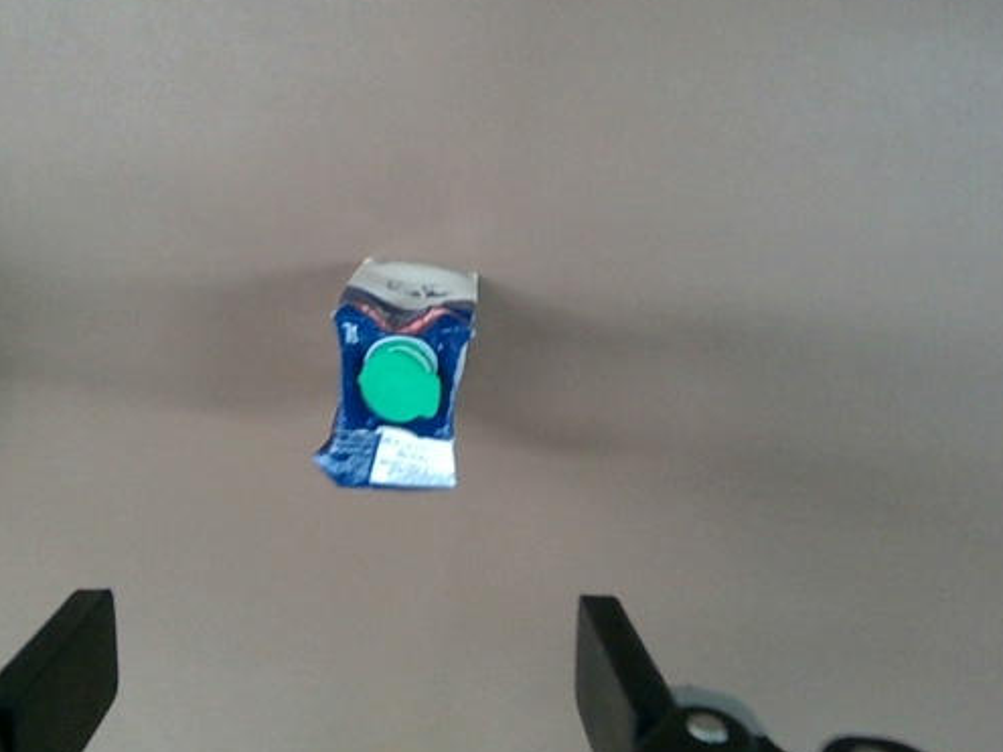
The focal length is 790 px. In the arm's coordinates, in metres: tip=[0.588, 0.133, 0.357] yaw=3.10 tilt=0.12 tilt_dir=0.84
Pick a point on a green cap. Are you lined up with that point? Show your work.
Green cap: pixel (398, 382)
Spot straight below the gripper: (409, 380)
Error right in the image ~ -0.005 m
Error up in the image ~ -0.001 m
Image right, in the arm's axes = (cos(yaw), sin(yaw)) = (cos(3.10), sin(3.10)) = (-0.999, 0.042)
Image up, in the arm's axes = (-sin(yaw), cos(yaw)) = (-0.042, -0.999)
Move = error right * image right + error up * image up = -0.005 * (-0.999, 0.042) + (-0.001) * (-0.042, -0.999) = (0.005, 0.001) m
New position = tip + move = (0.588, 0.133) + (0.005, 0.001) = (0.593, 0.134) m
Distance to move = sqrt(0.005**2 + 0.001**2) = 0.005 m
Lined up (within 0.02 m)? 0.005 < 0.02, so yes
